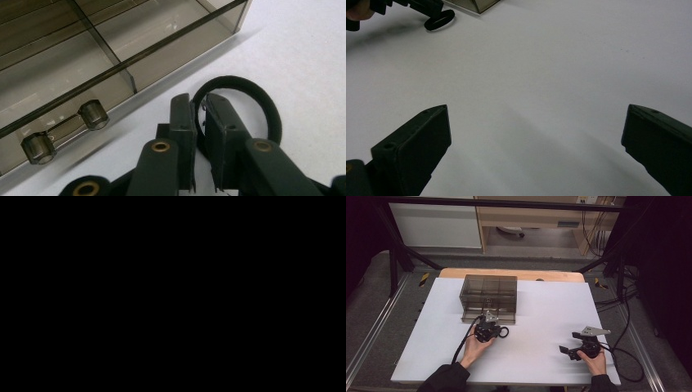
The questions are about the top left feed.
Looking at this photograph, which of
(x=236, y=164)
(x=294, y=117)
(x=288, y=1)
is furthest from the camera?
(x=288, y=1)

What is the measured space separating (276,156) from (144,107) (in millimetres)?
76

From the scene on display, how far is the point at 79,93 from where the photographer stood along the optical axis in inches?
3.41

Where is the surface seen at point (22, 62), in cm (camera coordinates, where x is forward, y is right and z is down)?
(12.9, -8.8, -2.1)

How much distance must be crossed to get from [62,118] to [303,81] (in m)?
0.13

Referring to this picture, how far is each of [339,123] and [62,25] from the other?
0.17m

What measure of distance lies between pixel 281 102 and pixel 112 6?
0.12m

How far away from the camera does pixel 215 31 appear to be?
0.400 ft

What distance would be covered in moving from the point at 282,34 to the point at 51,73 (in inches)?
5.84

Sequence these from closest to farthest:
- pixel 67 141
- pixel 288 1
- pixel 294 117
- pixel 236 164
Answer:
pixel 236 164, pixel 67 141, pixel 294 117, pixel 288 1

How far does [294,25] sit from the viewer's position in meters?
0.15

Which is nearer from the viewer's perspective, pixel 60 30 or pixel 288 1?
pixel 60 30

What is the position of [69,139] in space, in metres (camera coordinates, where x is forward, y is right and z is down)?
(0.094, -0.044, 0.018)

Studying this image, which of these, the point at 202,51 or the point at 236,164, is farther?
the point at 202,51

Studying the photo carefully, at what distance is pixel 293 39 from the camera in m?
0.15

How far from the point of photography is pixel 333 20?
15.5cm

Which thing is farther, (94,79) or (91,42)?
(91,42)

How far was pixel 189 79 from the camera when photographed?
129 mm

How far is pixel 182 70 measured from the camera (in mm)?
131

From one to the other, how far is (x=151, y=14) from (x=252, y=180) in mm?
125

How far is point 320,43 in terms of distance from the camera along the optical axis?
145 millimetres

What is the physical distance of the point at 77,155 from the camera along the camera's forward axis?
10.8 cm

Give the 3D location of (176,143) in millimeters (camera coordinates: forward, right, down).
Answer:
(69, 1, 14)
